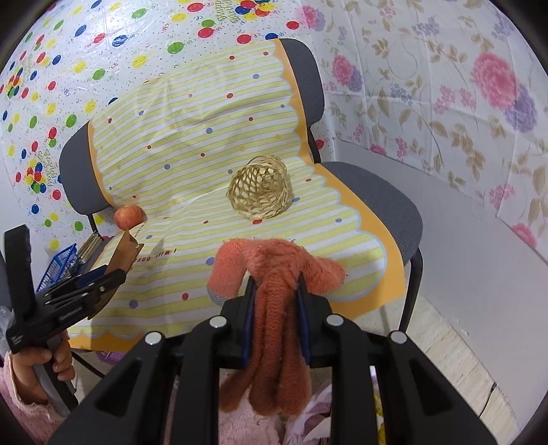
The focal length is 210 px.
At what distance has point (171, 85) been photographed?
37.6 cm

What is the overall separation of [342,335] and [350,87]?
0.71 m

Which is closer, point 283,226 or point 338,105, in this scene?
point 283,226

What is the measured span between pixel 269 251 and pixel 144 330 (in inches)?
8.83

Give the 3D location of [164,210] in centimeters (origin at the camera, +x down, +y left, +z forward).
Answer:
(-5.5, 29.2, 51.1)

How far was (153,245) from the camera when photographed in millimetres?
333

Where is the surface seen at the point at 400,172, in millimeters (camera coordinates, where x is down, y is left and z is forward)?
(-172, -367, 516)

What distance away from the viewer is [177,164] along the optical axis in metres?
0.46

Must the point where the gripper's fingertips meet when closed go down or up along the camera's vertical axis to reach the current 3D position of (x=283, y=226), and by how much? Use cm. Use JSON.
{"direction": "up", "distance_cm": 4.3}

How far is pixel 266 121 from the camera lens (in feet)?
1.46

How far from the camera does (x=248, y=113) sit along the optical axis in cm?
42.9

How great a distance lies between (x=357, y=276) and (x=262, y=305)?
0.488 feet

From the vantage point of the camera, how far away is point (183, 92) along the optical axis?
1.273ft

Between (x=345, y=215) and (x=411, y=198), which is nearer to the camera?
(x=345, y=215)

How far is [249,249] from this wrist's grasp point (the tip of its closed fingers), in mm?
30

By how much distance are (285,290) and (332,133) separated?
0.81 m

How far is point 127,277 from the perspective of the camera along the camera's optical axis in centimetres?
27.1

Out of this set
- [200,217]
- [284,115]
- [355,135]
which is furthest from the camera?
[355,135]

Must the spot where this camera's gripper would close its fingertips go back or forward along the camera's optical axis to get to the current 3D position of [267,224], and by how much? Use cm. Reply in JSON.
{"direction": "forward", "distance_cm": 18.5}

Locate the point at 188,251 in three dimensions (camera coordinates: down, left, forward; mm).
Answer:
(30, 128, 299)

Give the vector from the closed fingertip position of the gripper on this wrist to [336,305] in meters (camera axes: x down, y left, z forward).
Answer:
(0.040, -0.064, 0.073)

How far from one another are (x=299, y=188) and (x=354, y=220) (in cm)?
15.1

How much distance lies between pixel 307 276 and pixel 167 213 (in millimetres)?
464

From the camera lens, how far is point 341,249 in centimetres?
23.4

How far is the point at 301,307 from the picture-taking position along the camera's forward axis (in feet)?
0.28

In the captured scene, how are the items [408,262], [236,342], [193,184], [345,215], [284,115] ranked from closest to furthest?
[236,342] → [408,262] → [345,215] → [284,115] → [193,184]
